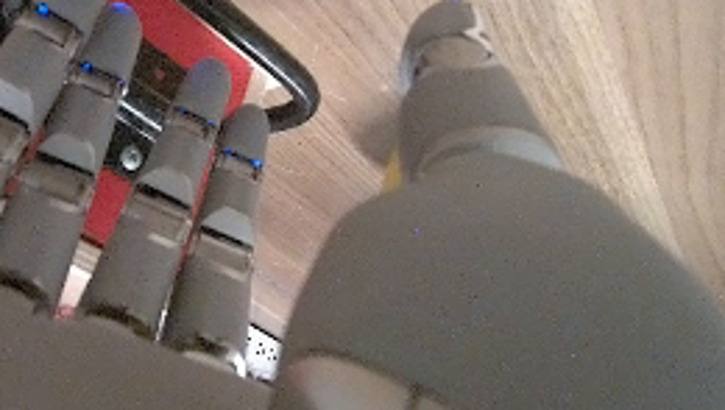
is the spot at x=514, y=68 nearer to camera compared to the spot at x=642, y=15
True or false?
false
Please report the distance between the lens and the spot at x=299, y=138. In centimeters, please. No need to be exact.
32
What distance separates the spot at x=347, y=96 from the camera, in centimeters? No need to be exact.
27
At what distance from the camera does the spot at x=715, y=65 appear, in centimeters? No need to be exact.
21
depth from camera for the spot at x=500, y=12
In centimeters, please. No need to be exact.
21
